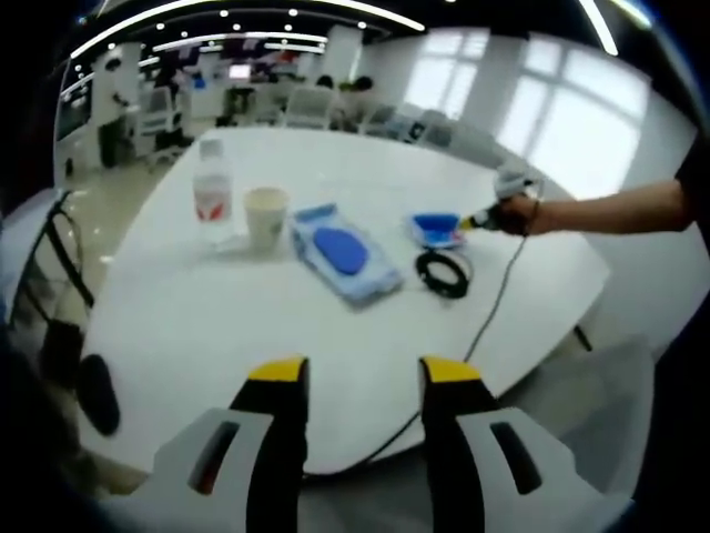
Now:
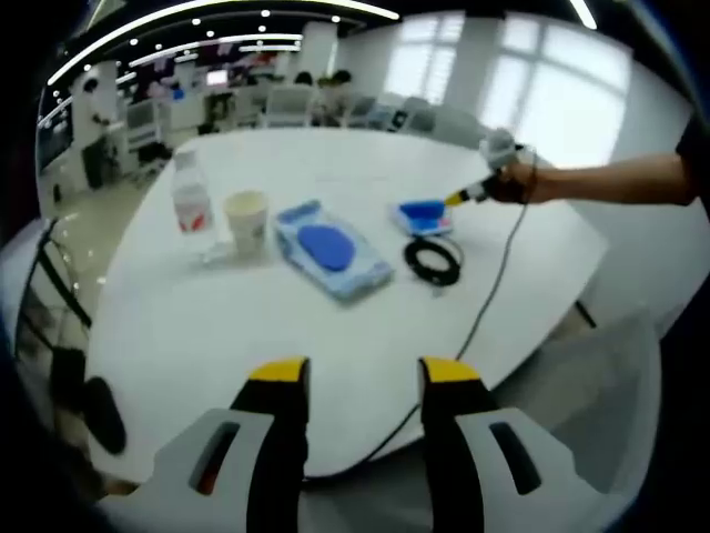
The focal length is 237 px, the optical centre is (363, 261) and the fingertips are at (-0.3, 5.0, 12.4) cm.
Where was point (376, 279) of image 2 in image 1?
[387, 286]
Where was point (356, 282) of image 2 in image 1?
[368, 287]
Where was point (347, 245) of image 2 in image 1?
[361, 251]
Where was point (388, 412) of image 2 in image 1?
[390, 416]
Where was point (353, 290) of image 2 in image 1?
[364, 295]
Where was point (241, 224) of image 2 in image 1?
[259, 219]
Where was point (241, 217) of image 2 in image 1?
[260, 212]
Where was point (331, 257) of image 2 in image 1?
[344, 260]
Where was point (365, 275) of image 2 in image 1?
[377, 282]
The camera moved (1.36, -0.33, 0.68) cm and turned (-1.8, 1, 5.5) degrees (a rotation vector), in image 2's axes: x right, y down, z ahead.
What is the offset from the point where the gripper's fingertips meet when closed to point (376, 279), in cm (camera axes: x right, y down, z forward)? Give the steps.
In image 1: (387, 286)
Lens distortion: small
With the camera's turn undone = (387, 286) rotated by (1.8, -1, -5.5) degrees = (385, 276)
Shift in x = 385 - 376 = 9 px, too small to triangulate
Depth by eye ≈ 33.2 cm
Right of the camera = (x - centre x) * depth / focal length = (376 - 363) * 33.2 / 237 = 1.8 cm
Down from the camera = (y - centre y) * depth / focal length = (279 - 261) * 33.2 / 237 = 2.5 cm
Offset = (right, down, depth) - fingertips = (1.8, 2.5, 33.2) - (-0.3, 5.0, 12.4) = (2.1, -2.5, 20.8) cm
Is that point where the fingertips would close? no
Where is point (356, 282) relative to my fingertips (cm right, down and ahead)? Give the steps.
In image 1: (368, 287)
Lens distortion: small
With the camera's turn undone = (368, 287) rotated by (1.8, -1, -5.5) degrees = (366, 279)
Shift in x = 366 - 356 = 10 px
Pixels from centre = 366 - 363 = 3 px
Depth = (focal length * move right - pixels from centre * move ahead) / shift = (237 * 1.36 - 3 * 0.68) / 10 = (322.32 - 2.04) / 10 = 320.28 / 10 = 32.0 cm
Right of the camera = (x - centre x) * depth / focal length = (356 - 363) * 32.0 / 237 = -0.9 cm
Down from the camera = (y - centre y) * depth / focal length = (282 - 261) * 32.0 / 237 = 2.8 cm
Offset = (right, down, depth) - fingertips = (-0.9, 2.8, 32.0) - (-0.3, 5.0, 12.4) = (-0.6, -2.2, 19.6) cm
Is that point where the fingertips would close? no
